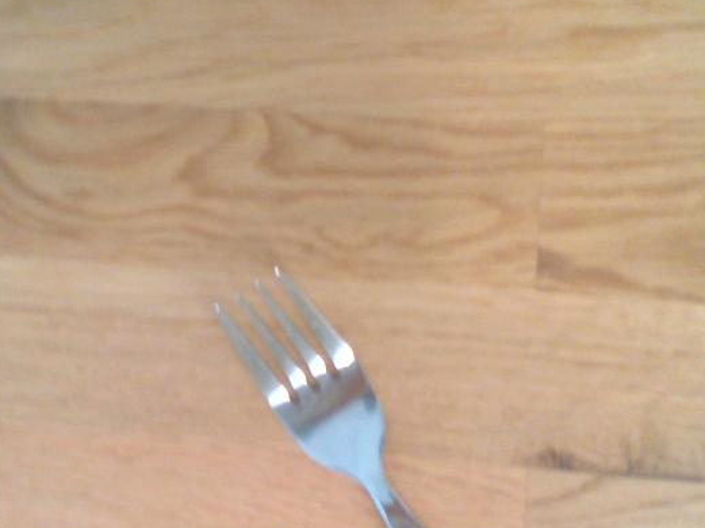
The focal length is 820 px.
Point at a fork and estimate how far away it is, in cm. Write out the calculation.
Location: (330, 410)
Edge pixels: (295, 439), (374, 393)
Apparent size = √((374 − 295)² + (439 − 393)²) = 91 px
Physical size ≈ 2.6 cm
Depth = focal length × physical size ÷ apparent size = 820 × 2.6 ÷ 91 = 23.4 cm
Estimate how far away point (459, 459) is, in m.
0.231
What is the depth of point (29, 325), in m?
0.245
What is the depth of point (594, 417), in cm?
23.0
